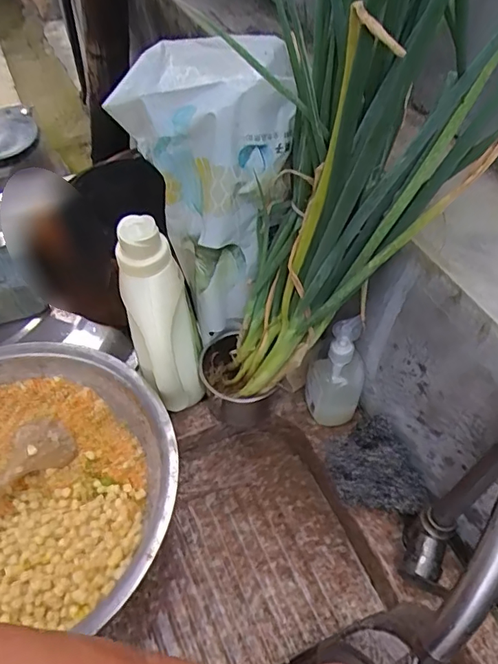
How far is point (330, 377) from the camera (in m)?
0.637
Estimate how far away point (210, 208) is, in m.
0.529
